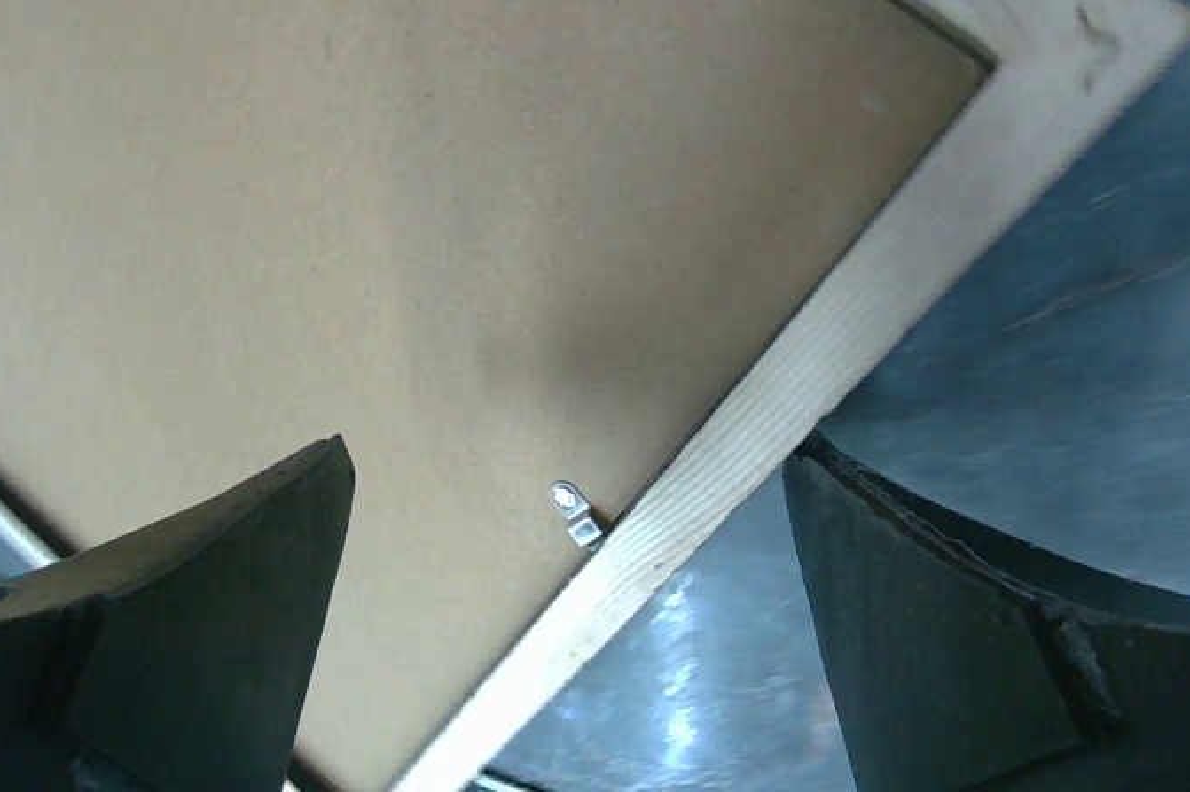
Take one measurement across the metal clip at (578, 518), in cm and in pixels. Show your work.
Real size ≈ 1.8 cm
Edges: (556, 483), (596, 545)
Apparent size = √((596 - 556)² + (545 - 483)²) = 74 px
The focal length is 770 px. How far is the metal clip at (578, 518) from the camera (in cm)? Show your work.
Depth = focal length × real size / apparent size = 770 × 1.8 / 74 = 18.7 cm
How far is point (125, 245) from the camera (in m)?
0.220
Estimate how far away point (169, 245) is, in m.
0.212
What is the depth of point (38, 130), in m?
0.221
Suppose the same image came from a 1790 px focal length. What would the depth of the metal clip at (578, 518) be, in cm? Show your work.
Depth = focal length × real size / apparent size = 1790 × 1.8 / 74 = 43.5 cm
